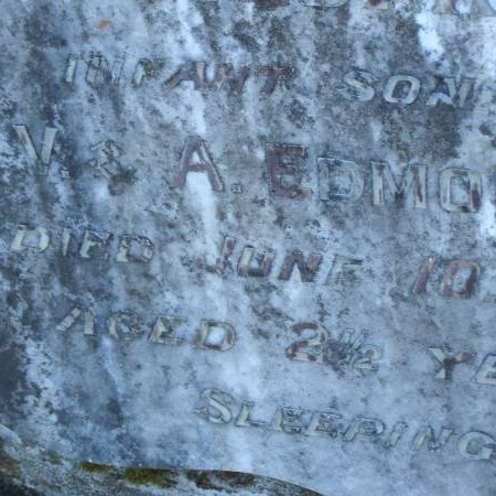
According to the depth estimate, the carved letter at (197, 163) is 53.8 cm from the camera.
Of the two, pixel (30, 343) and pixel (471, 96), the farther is pixel (30, 343).
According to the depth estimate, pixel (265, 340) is 57.7 cm from the camera.
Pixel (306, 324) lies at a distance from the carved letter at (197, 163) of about 10.1 cm.
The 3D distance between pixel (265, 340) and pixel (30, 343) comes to 12.3 cm.
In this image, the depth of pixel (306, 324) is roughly 56.9 cm.
